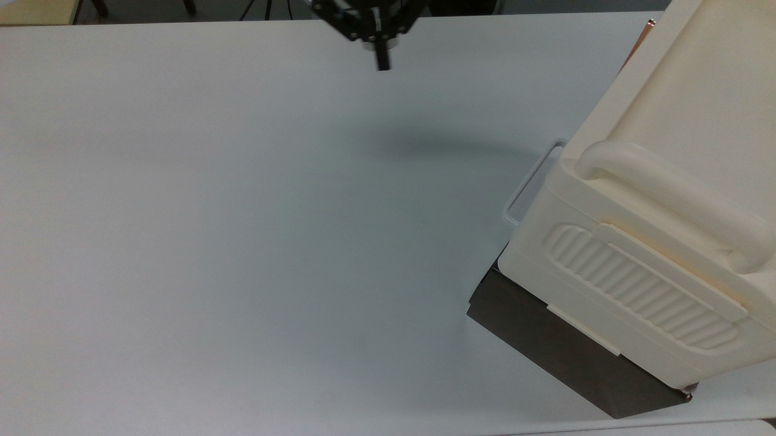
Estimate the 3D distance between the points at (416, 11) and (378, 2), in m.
0.040
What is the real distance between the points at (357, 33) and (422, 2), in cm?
7.5
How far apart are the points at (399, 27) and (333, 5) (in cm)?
7.1
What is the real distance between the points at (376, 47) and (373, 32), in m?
0.019
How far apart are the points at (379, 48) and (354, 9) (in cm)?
6.2
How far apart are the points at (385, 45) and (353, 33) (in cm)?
3.9
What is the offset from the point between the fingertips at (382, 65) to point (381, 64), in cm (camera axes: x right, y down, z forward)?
-0.1, 0.0, -0.2
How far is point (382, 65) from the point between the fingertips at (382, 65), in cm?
0.9
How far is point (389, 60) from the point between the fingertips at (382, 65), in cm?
1.4
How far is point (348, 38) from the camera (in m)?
0.571
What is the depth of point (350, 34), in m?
0.567
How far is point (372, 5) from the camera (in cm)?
54.3
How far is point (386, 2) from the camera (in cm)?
53.4
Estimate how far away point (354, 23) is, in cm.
57.4
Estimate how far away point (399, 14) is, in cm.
57.1
